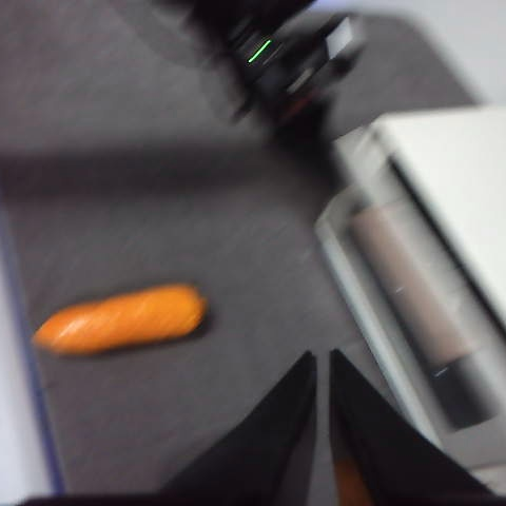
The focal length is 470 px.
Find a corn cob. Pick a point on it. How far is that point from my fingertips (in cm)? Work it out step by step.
Where the fingertips would meet: at (324, 365), depth ≈ 12.3 cm
Corn cob: at (122, 317), depth ≈ 41.6 cm
Ahead = object depth - fingertip depth = 41.6 - 12.3 = 29.3 cm
Right of the fingertips ≈ -17.3 cm
Down from the fingertips ≈ 2.8 cm
Distance = √(ahead² + right² + down²) = √(29.3² + (-17.3)² + 2.8²) = 34.1 cm
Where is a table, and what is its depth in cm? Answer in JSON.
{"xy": [164, 211], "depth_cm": 53.1}
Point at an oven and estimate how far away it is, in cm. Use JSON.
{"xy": [502, 244], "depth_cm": 38.3}
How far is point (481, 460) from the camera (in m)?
0.402
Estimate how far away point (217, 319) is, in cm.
48.5
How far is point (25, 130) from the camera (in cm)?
52.7
